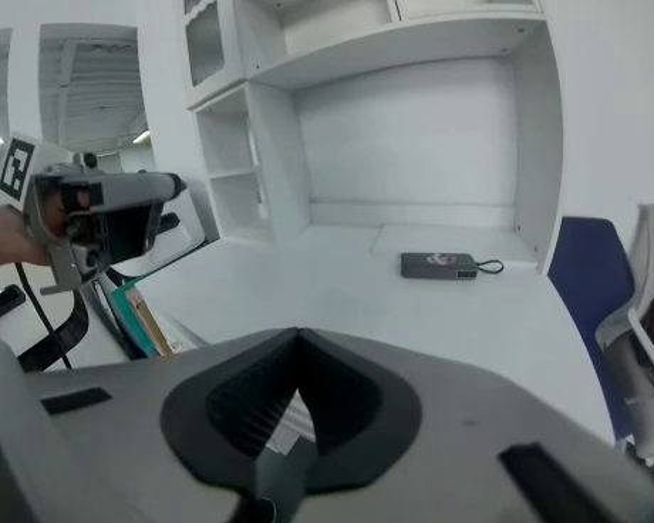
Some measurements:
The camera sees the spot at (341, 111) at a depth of 23.3 in.
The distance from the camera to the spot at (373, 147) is 24.3 in.
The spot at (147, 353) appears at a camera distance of 27.4 in.
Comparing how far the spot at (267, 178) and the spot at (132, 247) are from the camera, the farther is the spot at (267, 178).
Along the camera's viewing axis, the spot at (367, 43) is 12.5 in out.
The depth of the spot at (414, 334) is 13.2 in.
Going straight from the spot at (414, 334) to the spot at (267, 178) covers 20.9 in.
